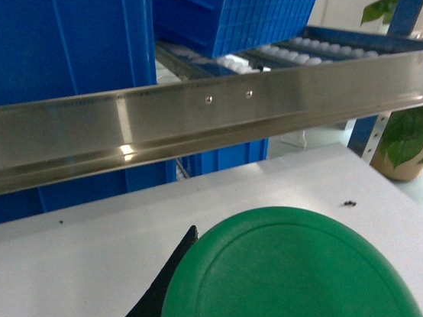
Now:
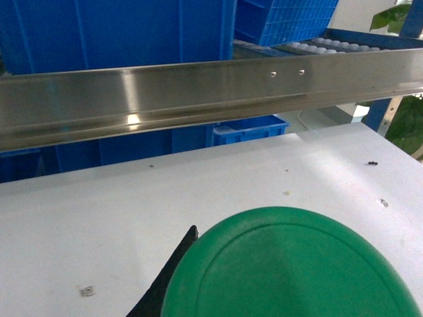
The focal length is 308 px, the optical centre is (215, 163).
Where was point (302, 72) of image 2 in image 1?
[250, 94]
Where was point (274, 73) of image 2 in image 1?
[210, 99]
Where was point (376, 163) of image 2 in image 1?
[354, 204]
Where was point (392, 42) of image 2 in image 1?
[379, 42]
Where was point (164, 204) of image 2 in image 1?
[62, 282]
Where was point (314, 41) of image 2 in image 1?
[290, 42]
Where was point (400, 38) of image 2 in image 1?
[388, 38]
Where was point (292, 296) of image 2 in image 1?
on the gripper
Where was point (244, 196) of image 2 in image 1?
hidden
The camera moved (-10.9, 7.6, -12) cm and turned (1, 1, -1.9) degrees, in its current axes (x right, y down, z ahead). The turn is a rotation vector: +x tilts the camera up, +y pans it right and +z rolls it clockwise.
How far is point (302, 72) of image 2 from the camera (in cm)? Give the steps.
Match in image 1: (250, 94)
Lens distortion: small
Without the rotation = (250, 94) rotated by (-1, -1, 1.9) degrees = (247, 101)
Parallax in x = 247 - 302 = -55 px
Pixels from centre = 247 - 215 = 32 px
Depth = (focal length · move right - pixels from centre · move ahead) / parallax = (308 · (-10.9) - 32 · (-12)) / (-55) = (-3357.2 - (-384)) / (-55) = -2973.2 / (-55) = 54.1 cm
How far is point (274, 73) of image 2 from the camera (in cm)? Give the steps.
Match in image 1: (210, 99)
Lens distortion: small
Without the rotation = (210, 99) rotated by (-1, -1, 1.9) degrees = (207, 104)
Parallax in x = 207 - 274 = -67 px
Pixels from centre = 207 - 215 = -8 px
Depth = (focal length · move right - pixels from centre · move ahead) / parallax = (308 · (-10.9) - (-8) · (-12)) / (-67) = (-3357.2 - 96) / (-67) = -3453.2 / (-67) = 51.5 cm
